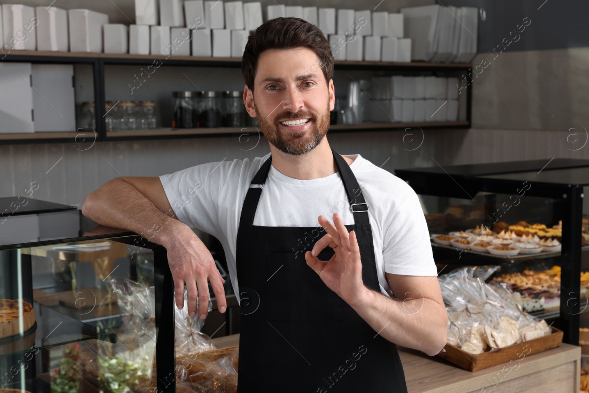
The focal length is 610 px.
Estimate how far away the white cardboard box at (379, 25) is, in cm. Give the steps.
Edges: (380, 11), (380, 36)
Actual size ≈ 17.3 cm
Size in pixels = 36 − 11 = 25 px
Depth = focal length × actual size / size in pixels = 610 × 17.3 / 25 = 422.1 cm
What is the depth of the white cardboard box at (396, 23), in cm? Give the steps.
Edges: (396, 13), (396, 37)
Actual size ≈ 17.4 cm
Size in pixels = 37 − 13 = 24 px
Depth = focal length × actual size / size in pixels = 610 × 17.4 / 24 = 442.2 cm
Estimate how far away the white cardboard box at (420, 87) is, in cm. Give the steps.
Edges: (419, 76), (419, 98)
Actual size ≈ 16.1 cm
Size in pixels = 98 − 76 = 22 px
Depth = focal length × actual size / size in pixels = 610 × 16.1 / 22 = 446.4 cm
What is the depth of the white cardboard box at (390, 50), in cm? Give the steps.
Edges: (389, 36), (389, 61)
Actual size ≈ 17.3 cm
Size in pixels = 61 − 36 = 25 px
Depth = focal length × actual size / size in pixels = 610 × 17.3 / 25 = 422.1 cm
